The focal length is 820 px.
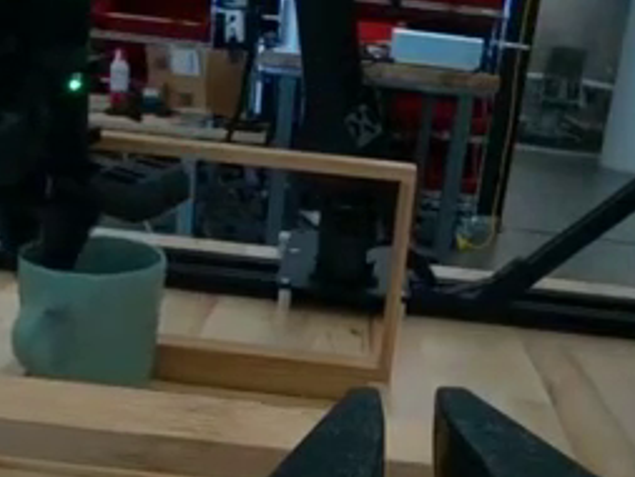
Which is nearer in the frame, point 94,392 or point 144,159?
point 94,392

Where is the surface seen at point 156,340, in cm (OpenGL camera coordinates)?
(-10.5, -6.7, -53.3)

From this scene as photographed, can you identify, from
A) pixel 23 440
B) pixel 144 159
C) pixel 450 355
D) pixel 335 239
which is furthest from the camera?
pixel 335 239

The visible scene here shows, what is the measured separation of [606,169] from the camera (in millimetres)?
4519

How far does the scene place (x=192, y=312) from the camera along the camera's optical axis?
2.322 ft

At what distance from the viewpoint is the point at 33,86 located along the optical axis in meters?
0.43

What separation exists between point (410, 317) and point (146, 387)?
294 millimetres

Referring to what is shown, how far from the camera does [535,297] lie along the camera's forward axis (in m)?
0.80

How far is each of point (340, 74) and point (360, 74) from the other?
24 mm

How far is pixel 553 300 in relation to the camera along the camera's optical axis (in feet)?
2.60

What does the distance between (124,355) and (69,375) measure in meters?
0.04

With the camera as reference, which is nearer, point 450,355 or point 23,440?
point 23,440

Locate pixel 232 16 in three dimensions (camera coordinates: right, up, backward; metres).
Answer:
(-0.352, 0.920, -3.469)

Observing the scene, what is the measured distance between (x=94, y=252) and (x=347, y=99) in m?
0.27

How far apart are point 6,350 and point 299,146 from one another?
0.30 metres

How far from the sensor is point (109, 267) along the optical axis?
0.53 m

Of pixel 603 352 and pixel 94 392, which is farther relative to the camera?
pixel 603 352

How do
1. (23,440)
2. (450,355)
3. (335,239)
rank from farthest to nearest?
(335,239)
(450,355)
(23,440)

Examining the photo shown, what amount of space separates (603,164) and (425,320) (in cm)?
414.5

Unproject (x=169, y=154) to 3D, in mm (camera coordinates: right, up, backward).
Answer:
(-90, 51, -508)

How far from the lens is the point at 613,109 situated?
449.2 cm

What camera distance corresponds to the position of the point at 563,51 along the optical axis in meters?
4.45

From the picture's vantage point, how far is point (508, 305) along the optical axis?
0.78m
